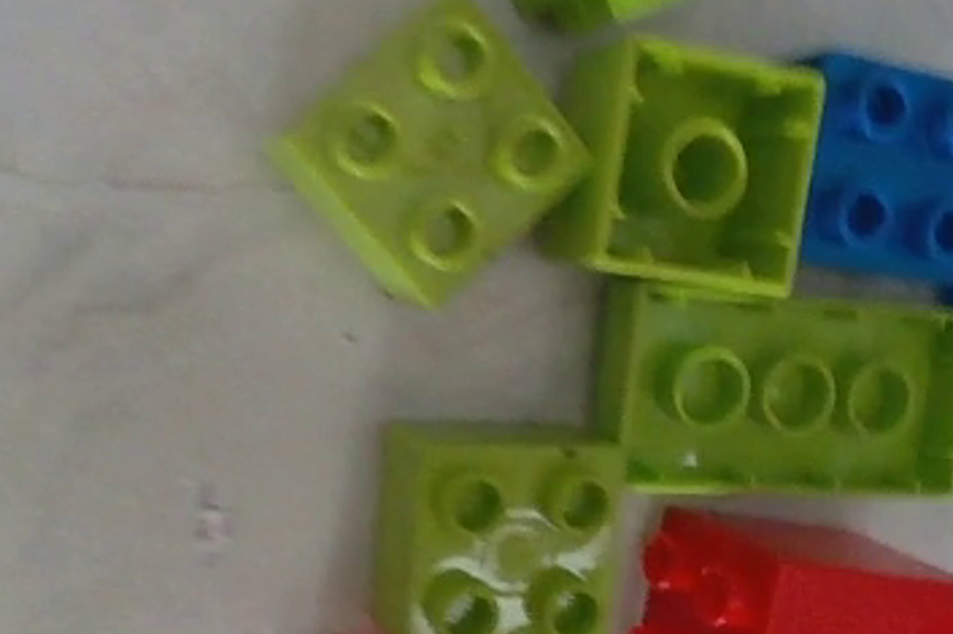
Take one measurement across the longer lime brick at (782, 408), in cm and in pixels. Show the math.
Real size ≈ 3.1 cm
Edge pixels: (776, 488), (792, 300)
Apparent size = √((792 − 776)² + (488 − 300)²) = 189 px
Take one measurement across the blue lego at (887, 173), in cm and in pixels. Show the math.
Real size ≈ 3.0 cm
Edge pixels: (872, 271), (904, 69)
Apparent size = √((904 − 872)² + (271 − 69)²) = 205 px
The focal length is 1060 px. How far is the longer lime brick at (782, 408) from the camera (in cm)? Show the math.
Distance from the camera = focal length × real size / apparent size = 1060 × 3.1 / 189 = 17.4 cm
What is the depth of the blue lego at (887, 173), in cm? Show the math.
Distance from the camera = focal length × real size / apparent size = 1060 × 3.0 / 205 = 15.5 cm
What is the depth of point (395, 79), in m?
0.138
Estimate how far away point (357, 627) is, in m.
0.167
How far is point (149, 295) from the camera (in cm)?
15.2
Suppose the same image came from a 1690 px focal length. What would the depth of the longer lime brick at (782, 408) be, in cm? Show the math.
Distance from the camera = focal length × real size / apparent size = 1690 × 3.1 / 189 = 27.7 cm
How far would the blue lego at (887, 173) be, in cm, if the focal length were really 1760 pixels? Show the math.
Distance from the camera = focal length × real size / apparent size = 1760 × 3.0 / 205 = 25.8 cm
